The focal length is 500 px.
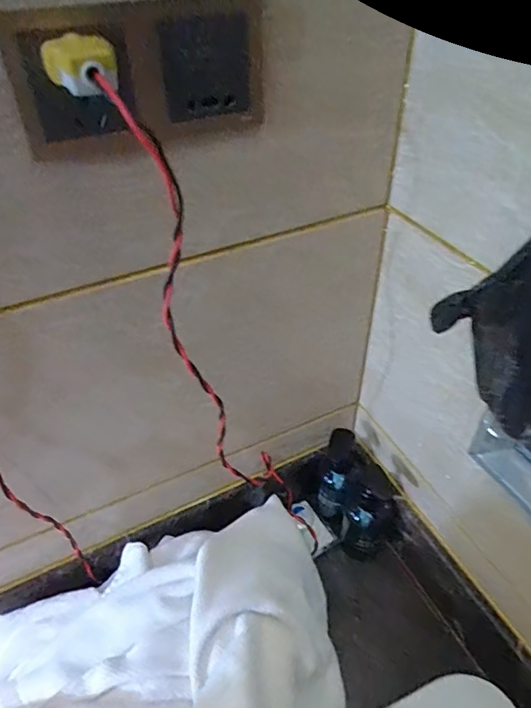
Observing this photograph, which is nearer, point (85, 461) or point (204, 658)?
point (204, 658)

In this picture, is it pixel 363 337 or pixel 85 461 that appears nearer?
pixel 85 461

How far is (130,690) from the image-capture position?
0.470 meters

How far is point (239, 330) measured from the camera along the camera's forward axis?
524 mm

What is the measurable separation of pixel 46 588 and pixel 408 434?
1.591 ft

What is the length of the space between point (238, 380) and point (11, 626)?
1.352 ft

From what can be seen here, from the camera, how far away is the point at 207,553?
0.559 meters

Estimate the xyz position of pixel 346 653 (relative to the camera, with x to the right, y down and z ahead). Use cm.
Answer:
(10.3, 37.9, 63.7)

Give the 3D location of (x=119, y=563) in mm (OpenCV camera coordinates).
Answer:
(-183, 264, 633)

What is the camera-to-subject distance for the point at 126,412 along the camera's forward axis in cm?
54.7

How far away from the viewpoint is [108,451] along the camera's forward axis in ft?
1.843

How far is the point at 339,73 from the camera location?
1.370 ft

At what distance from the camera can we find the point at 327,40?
1.310 ft

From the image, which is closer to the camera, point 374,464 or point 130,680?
point 130,680

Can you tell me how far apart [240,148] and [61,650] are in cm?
53.3

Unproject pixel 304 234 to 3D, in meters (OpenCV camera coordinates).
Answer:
(0.039, -0.117, 0.494)

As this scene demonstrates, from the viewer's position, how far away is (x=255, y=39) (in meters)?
0.358

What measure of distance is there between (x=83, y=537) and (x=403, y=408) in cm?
41.8

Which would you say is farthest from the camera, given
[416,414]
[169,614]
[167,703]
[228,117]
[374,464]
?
[374,464]

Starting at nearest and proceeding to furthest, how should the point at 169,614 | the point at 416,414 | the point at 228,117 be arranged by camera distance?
the point at 228,117 → the point at 169,614 → the point at 416,414

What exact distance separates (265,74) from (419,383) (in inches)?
14.32

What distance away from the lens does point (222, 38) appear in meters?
0.347

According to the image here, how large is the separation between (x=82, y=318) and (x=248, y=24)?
26.4 centimetres
